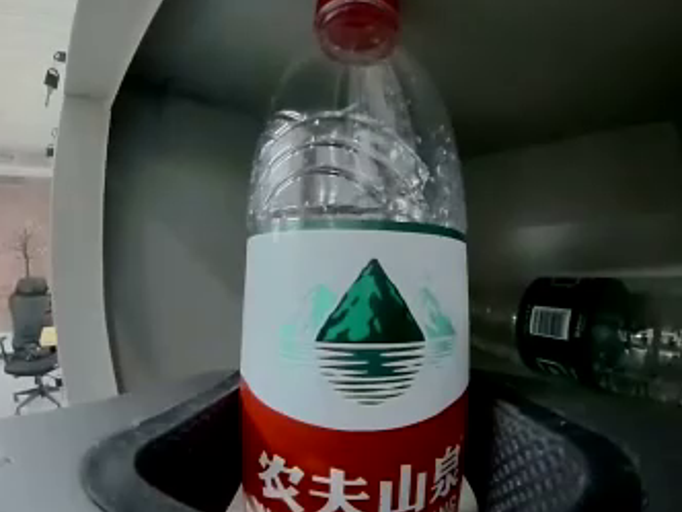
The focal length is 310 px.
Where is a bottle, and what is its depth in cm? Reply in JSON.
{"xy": [356, 293], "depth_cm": 7.0}
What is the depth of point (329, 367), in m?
0.067
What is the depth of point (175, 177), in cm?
17.9
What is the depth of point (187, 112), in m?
0.185
